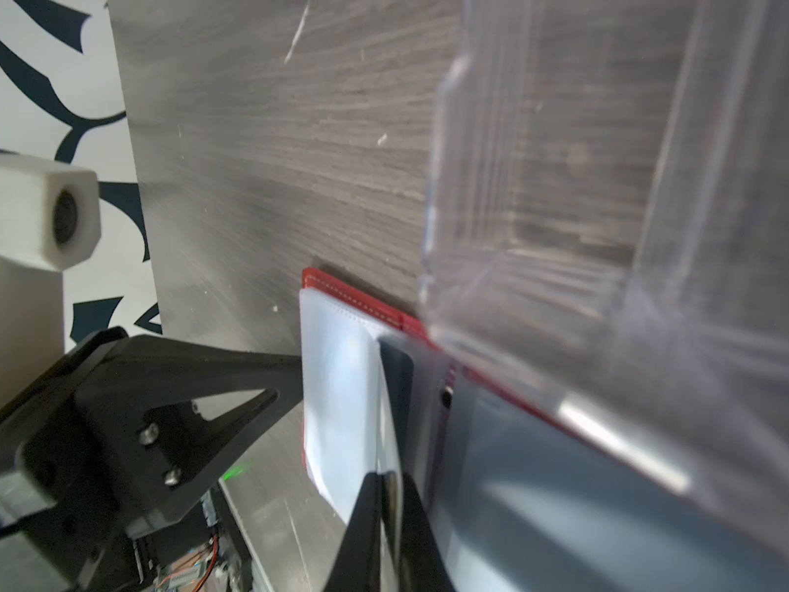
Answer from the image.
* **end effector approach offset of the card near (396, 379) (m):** 0.026
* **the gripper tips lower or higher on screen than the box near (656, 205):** lower
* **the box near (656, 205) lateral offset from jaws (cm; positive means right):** 4.5
